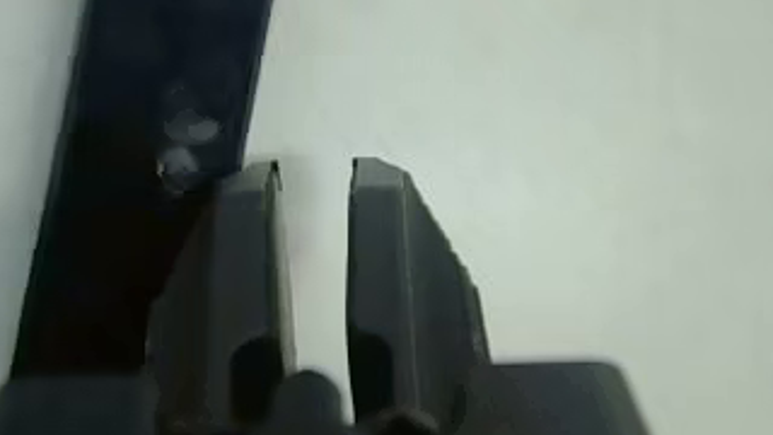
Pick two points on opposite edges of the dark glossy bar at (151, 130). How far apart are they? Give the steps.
True size ≈ 2.9 cm
Edges: (63, 113), (243, 148)
Apparent size = √((243 - 63)² + (148 - 113)²) = 183 px
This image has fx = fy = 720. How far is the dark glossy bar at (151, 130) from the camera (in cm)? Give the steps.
Distance from the camera = focal length · true size / apparent size = 720 · 2.9 / 183 = 11.4 cm
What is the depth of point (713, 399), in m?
0.166
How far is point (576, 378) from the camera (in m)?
0.061
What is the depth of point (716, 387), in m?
0.166
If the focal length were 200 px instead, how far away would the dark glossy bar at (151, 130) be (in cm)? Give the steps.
Distance from the camera = focal length · true size / apparent size = 200 · 2.9 / 183 = 3.2 cm
